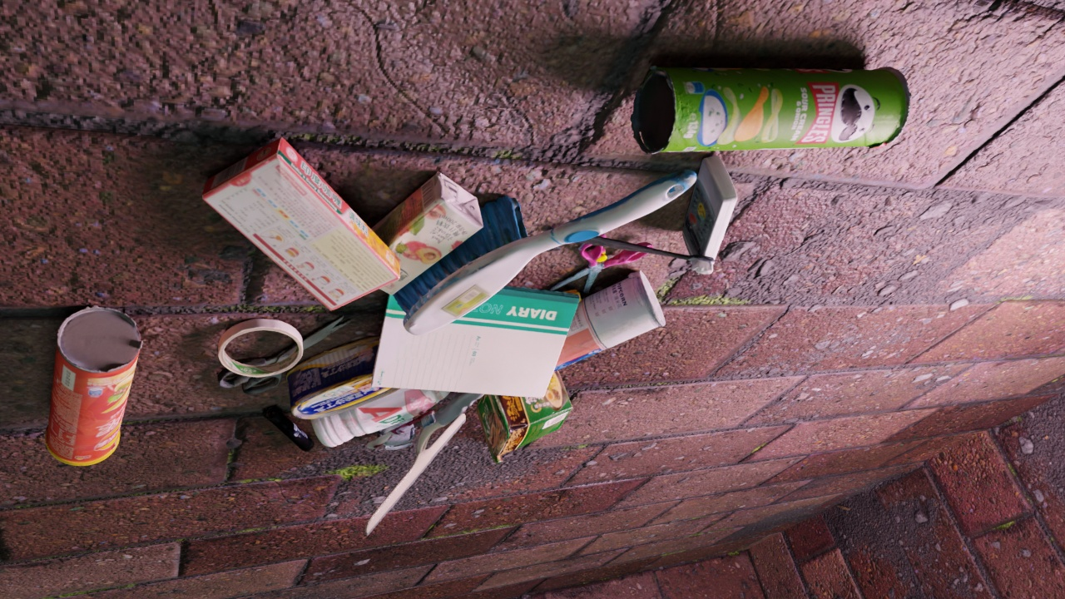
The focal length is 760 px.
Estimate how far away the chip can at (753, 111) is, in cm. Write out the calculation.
Edge pixels: (633, 111), (908, 111)
True span across the line of sight ~ 23.6 cm
Apparent span = 908 - 633 = 275 px
Depth = focal length * true span / apparent span = 760 * 23.6 / 275 = 65.2 cm
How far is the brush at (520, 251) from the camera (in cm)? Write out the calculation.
Edge pixels: (405, 329), (693, 170)
True span across the line of sight ~ 29.9 cm
Apparent span = sqrt((693 - 405)**2 + (329 - 170)**2) = 329 px
Depth = focal length * true span / apparent span = 760 * 29.9 / 329 = 69.1 cm
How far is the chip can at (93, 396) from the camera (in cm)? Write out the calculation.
Edge pixels: (103, 307), (85, 465)
True span across the line of sight ~ 16.0 cm
Apparent span = sqrt((103 - 85)**2 + (465 - 307)**2) = 159 px
Depth = focal length * true span / apparent span = 760 * 16.0 / 159 = 76.5 cm
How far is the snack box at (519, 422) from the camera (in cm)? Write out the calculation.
Edge pixels: (483, 432), (571, 402)
True span across the line of sight ~ 12.5 cm
Apparent span = sqrt((571 - 483)**2 + (432 - 402)**2) = 93 px
Depth = focal length * true span / apparent span = 760 * 12.5 / 93 = 102.2 cm
